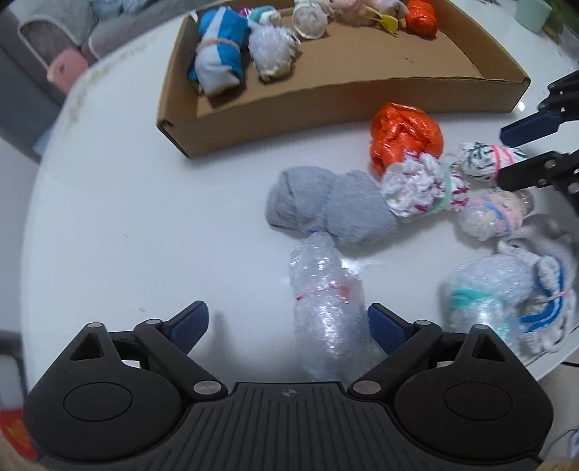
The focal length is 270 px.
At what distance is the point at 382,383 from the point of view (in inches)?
2.41

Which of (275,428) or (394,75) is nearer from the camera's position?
(275,428)

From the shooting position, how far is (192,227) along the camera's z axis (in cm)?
18.5

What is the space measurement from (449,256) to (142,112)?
1.022 ft

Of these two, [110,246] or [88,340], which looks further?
[110,246]

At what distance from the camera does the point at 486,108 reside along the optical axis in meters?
0.17

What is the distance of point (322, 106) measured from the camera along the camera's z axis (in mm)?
170

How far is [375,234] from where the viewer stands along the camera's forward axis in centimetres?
14.7

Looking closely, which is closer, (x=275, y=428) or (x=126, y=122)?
(x=275, y=428)

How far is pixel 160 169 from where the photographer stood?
203 mm

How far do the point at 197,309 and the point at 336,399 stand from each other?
0.08 meters

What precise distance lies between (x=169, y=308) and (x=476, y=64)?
37.1 centimetres

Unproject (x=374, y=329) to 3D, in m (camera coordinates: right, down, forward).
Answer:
(0.041, 0.042, 0.124)

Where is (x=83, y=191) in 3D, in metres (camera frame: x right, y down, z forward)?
(-0.224, -0.057, 0.220)

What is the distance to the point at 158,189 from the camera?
198 millimetres

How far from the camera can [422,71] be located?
0.627 ft

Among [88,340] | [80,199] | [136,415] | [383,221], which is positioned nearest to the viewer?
[136,415]

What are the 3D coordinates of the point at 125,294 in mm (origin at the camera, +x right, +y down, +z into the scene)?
(-129, 39, 178)

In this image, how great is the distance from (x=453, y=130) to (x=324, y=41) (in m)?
0.15

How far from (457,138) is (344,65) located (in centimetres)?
11.8

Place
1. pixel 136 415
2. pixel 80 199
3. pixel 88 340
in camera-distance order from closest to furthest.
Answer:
pixel 136 415 → pixel 88 340 → pixel 80 199

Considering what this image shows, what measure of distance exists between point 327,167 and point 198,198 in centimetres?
9.7

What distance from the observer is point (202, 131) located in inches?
6.90
